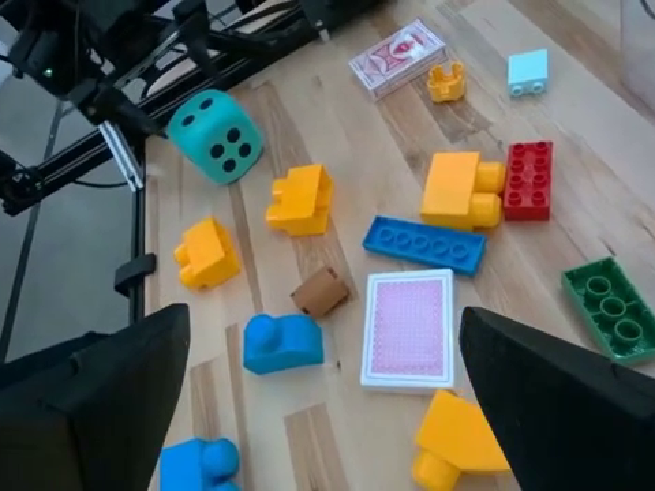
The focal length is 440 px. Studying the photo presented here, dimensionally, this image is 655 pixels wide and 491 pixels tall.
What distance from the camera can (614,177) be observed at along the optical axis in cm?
36.0

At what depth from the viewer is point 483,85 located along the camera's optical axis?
0.46 m

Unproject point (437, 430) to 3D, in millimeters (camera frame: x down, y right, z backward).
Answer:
(116, 68, -282)

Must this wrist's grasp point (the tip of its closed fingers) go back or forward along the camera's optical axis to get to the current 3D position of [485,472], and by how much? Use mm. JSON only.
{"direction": "forward", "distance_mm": 159}

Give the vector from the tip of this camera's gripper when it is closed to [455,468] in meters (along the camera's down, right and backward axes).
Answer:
(0.116, 0.076, -0.164)

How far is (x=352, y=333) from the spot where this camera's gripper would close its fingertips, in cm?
26.9

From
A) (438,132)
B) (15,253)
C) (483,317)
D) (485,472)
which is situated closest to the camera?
(483,317)

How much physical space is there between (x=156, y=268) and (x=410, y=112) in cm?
33.4

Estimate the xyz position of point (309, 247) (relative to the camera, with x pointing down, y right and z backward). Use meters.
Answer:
(0.002, -0.019, -0.436)

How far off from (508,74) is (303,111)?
230 mm

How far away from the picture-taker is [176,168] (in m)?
0.59

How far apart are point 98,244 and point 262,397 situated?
2.06 m

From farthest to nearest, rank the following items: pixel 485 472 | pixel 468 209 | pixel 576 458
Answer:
pixel 468 209, pixel 485 472, pixel 576 458

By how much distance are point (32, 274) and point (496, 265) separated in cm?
254.4

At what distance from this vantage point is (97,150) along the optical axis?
679 mm

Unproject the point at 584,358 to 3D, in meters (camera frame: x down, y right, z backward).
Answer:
(0.020, 0.045, -0.081)

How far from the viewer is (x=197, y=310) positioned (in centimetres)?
44.8

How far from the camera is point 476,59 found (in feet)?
1.58

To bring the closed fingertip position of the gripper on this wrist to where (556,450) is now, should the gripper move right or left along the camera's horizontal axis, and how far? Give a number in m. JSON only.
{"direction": "right", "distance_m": 0.038}

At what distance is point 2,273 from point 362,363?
9.024 feet

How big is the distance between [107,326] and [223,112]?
1.62 meters

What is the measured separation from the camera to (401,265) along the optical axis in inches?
15.26

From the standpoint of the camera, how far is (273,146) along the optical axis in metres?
0.54

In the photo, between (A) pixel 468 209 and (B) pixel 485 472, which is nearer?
(B) pixel 485 472

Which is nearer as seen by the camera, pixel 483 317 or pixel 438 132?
pixel 483 317

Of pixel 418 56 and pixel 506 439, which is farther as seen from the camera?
pixel 418 56

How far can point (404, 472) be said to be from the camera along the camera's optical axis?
0.30 meters
